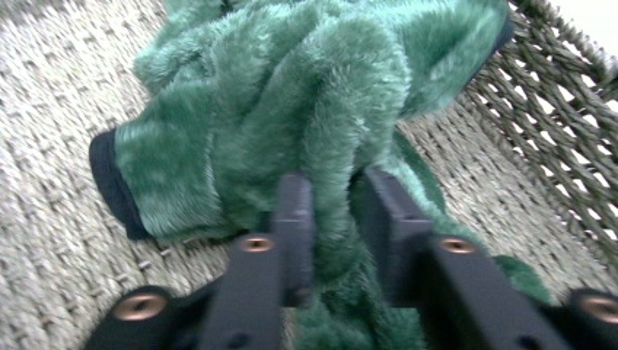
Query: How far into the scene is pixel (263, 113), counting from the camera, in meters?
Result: About 0.10 meters.
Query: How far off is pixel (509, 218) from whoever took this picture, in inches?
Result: About 7 inches.
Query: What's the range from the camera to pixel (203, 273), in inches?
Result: About 6 inches.
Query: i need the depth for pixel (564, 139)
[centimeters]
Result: About 15 centimeters.
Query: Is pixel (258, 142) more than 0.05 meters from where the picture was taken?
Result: Yes.
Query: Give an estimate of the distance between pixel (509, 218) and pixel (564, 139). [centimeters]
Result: About 5 centimeters.
